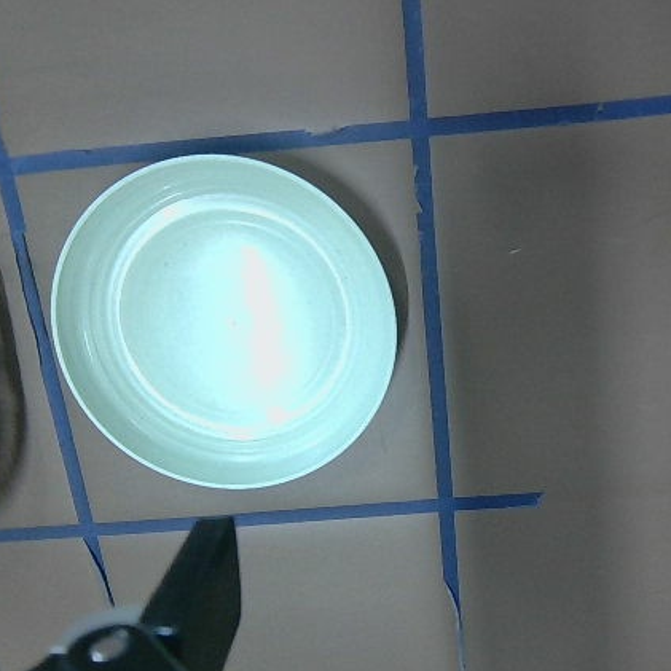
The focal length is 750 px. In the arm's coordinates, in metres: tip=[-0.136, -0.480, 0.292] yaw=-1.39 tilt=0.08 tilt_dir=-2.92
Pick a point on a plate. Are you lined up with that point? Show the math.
Plate: at (225, 322)
Where the gripper would land: (434, 278)
Offset right in the picture ≈ -0.125 m
Offset up in the picture ≈ -0.024 m
Picture right, in the arm's axes = (cos(yaw), sin(yaw)) = (cos(-1.39), sin(-1.39)) = (0.180, -0.984)
Picture up, in the arm's axes = (-sin(yaw), cos(yaw)) = (0.984, 0.180)
Move = offset right * picture right + offset up * picture up = -0.125 * (0.180, -0.984) + (-0.024) * (0.984, 0.180) = (-0.046, 0.119) m
New position = tip + move = (-0.136, -0.480) + (-0.046, 0.119) = (-0.182, -0.361) m
Length of the move = sqrt((-0.046)^2 + 0.119^2) = 0.128 m
Lined up (within 0.02 m)? 0.128 >= 0.02, so no
